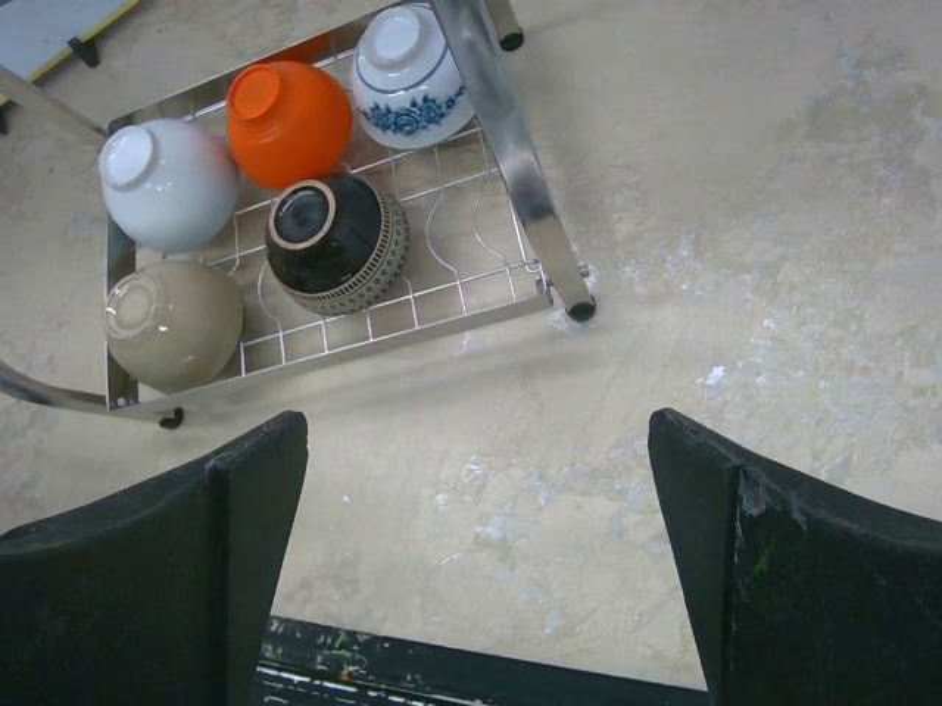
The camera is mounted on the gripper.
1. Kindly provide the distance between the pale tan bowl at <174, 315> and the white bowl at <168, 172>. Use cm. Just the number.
12.3
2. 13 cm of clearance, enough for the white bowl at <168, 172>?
yep
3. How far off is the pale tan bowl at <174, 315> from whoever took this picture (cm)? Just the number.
42.8
